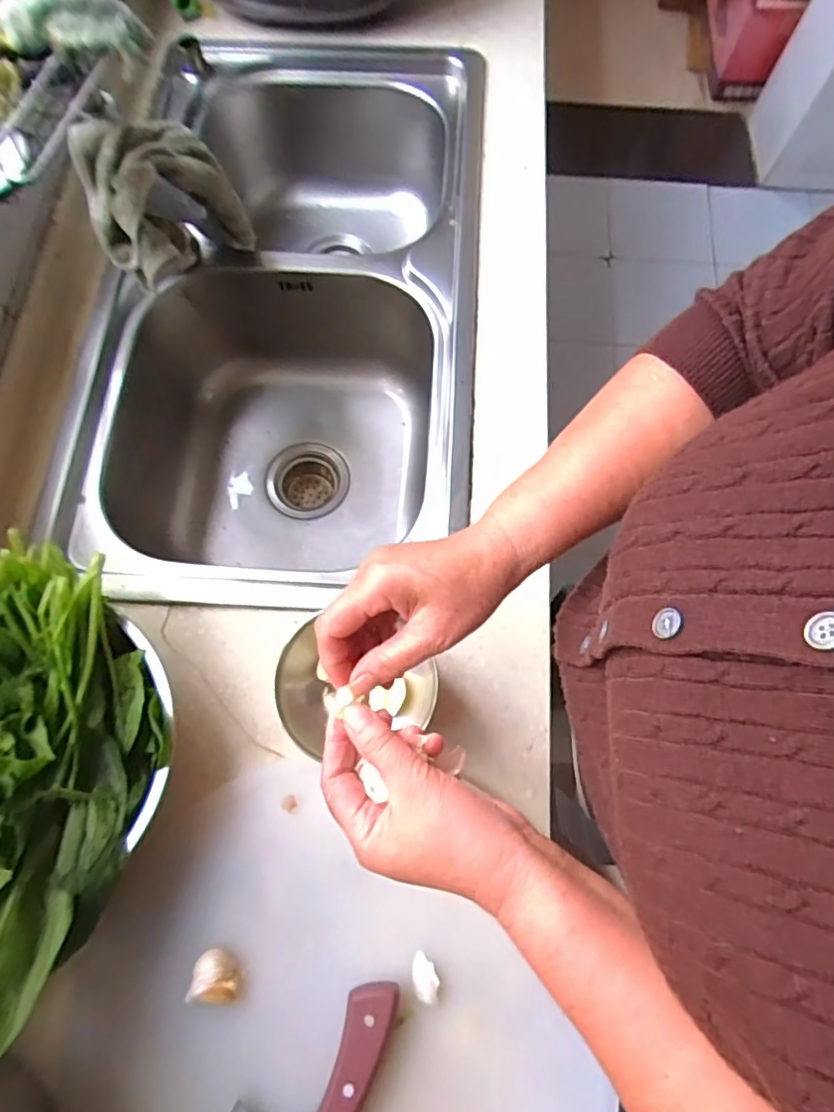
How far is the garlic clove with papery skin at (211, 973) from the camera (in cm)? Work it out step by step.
Endpoints: (214, 947), (214, 1005)
Real size ~ 4.2 cm
Size in pixels = 1005 - 947 = 58 px
Focal length ~ 570 px
Depth = focal length * real size / size in pixels = 570 * 4.2 / 58 = 41.3 cm
